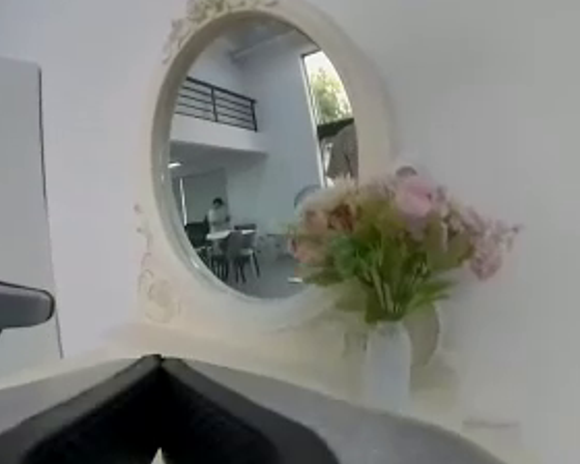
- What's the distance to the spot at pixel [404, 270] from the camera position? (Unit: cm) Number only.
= 40.0
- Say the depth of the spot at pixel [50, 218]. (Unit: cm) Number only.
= 99.6
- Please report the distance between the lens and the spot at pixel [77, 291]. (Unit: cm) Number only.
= 93.4
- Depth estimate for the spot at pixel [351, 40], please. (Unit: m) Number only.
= 0.480
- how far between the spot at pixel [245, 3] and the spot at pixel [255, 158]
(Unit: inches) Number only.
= 11.7
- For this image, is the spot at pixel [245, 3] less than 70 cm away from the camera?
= Yes
